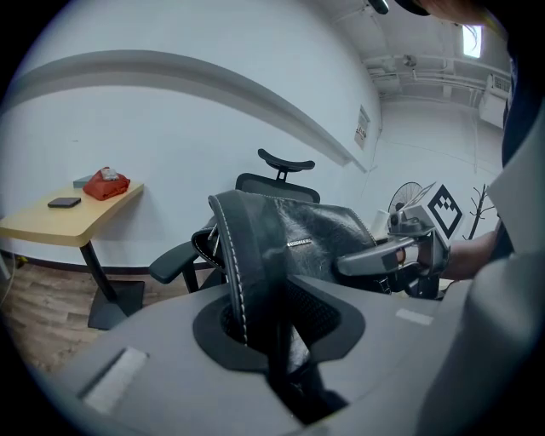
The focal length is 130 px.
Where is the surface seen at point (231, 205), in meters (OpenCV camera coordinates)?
(-0.035, -0.009, 0.101)

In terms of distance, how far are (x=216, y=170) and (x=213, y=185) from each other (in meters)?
0.098

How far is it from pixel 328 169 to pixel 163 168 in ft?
5.122

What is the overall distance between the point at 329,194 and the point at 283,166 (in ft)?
3.674

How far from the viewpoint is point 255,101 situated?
0.715m

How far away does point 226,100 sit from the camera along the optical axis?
24.29 inches

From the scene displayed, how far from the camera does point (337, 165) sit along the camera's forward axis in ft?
4.928

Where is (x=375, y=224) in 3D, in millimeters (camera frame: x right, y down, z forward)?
(473, 35, 514)

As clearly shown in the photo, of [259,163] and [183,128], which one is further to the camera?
[259,163]

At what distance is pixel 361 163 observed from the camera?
160.0 cm

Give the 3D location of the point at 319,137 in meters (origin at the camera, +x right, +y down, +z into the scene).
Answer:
(0.468, -0.821, 1.162)

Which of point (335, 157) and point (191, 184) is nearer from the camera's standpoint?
point (191, 184)

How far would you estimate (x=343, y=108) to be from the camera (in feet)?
3.316

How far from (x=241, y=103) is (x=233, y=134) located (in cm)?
22.3

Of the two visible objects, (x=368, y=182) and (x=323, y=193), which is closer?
(x=323, y=193)

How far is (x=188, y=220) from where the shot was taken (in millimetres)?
774

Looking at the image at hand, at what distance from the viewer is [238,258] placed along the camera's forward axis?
3.37 inches

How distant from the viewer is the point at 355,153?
1415mm

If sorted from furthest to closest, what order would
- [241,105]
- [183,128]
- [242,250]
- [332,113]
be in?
1. [332,113]
2. [241,105]
3. [183,128]
4. [242,250]

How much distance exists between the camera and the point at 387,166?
1621 mm

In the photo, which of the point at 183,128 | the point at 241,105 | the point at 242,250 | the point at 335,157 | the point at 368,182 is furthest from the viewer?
the point at 368,182

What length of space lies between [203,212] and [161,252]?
443 millimetres

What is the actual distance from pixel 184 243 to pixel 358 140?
205.2cm
